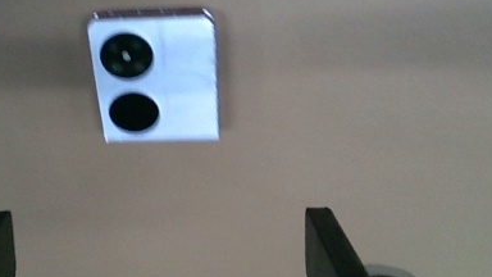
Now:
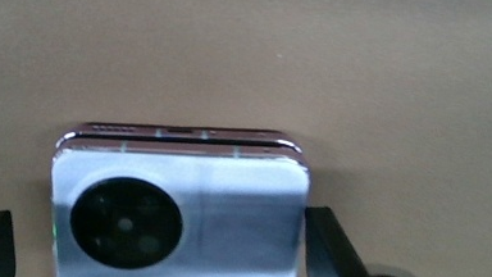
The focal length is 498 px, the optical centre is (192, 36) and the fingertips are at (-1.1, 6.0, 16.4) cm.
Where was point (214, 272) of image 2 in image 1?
[173, 79]
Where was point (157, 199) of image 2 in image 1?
[140, 42]
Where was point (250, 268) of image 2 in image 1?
[191, 76]
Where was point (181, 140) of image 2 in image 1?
[150, 14]
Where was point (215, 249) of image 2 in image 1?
[172, 67]
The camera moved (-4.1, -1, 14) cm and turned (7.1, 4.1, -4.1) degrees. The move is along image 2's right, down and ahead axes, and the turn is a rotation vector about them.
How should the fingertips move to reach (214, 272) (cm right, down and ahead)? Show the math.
Match in image 1: (173, 79)
Lens distortion: small
With the camera's turn undone = (173, 79) rotated by (-7.1, -4.1, 4.1) degrees = (131, 140)
Parallax in y = 140 − 272 = -132 px
Pixels from centre = 140 − 36 = 104 px
Depth = (focal length × move down − pixels from centre × move ahead) ÷ parallax = (498 × (-1) − 104 × 14) ÷ (-132) = (-498 − 1456) ÷ (-132) = -1954 ÷ (-132) = 14.8 cm
Right of the camera = (x − centre x) × depth ÷ focal length = (214 − 192) × 14.8 ÷ 498 = 0.7 cm
Down from the camera = (y − centre y) × depth ÷ focal length = (272 − 36) × 14.8 ÷ 498 = 7.0 cm
Offset = (right, down, depth) − fingertips = (0.7, 7.0, 14.8) − (-1.1, 6.0, 16.4) = (1.8, 1.0, -1.6) cm
Between the fingers? yes
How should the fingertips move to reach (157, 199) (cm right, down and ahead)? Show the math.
Match in image 1: (140, 42)
Lens distortion: small
With the camera's turn undone = (140, 42) rotated by (-7.1, -4.1, 4.1) degrees = (100, 99)
Parallax in y = 99 − 199 = -100 px
Pixels from centre = 99 − 36 = 63 px
Depth = (focal length × move down − pixels from centre × move ahead) ÷ parallax = (498 × (-1) − 63 × 14) ÷ (-100) = (-498 − 882) ÷ (-100) = -1380 ÷ (-100) = 13.8 cm
Right of the camera = (x − centre x) × depth ÷ focal length = (157 − 192) × 13.8 ÷ 498 = -1.0 cm
Down from the camera = (y − centre y) × depth ÷ focal length = (199 − 36) × 13.8 ÷ 498 = 4.5 cm
Offset = (right, down, depth) − fingertips = (-1.0, 4.5, 13.8) − (-1.1, 6.0, 16.4) = (0.1, -1.5, -2.6) cm
Between the fingers? maybe
